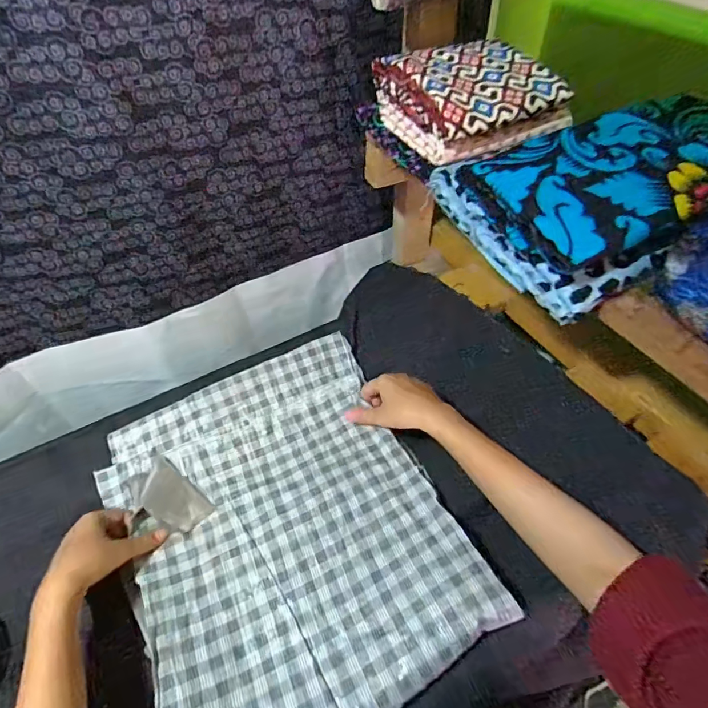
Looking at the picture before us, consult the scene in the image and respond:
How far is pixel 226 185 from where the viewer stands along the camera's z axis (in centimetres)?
62.7

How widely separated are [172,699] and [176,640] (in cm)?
4.3

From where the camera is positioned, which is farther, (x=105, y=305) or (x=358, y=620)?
(x=105, y=305)

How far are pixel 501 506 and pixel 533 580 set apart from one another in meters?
0.083

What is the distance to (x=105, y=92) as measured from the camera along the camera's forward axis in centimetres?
47.1

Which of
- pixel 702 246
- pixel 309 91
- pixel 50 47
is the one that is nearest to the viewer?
pixel 702 246

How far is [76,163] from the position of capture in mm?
506

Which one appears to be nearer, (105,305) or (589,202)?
(589,202)

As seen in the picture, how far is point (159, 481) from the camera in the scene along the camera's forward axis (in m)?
0.514

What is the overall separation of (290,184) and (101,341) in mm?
408

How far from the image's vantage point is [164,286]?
26.72 inches

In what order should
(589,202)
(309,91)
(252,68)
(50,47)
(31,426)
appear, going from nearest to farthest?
(589,202), (50,47), (252,68), (309,91), (31,426)

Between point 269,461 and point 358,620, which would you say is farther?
point 269,461

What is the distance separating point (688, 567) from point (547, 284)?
1.055 ft

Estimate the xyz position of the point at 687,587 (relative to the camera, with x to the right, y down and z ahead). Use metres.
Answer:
(0.220, 0.154, 0.323)

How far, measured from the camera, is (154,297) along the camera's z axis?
682mm

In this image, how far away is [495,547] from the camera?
48.9cm

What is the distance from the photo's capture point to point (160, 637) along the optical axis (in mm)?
409

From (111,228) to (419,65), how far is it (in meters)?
0.439

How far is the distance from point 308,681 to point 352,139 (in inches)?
26.34

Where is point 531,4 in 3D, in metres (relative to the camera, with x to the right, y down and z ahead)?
(0.280, -0.562, 0.706)

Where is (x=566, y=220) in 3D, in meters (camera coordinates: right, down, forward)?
(0.171, -0.111, 0.371)

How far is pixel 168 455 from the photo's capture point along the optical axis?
0.529m
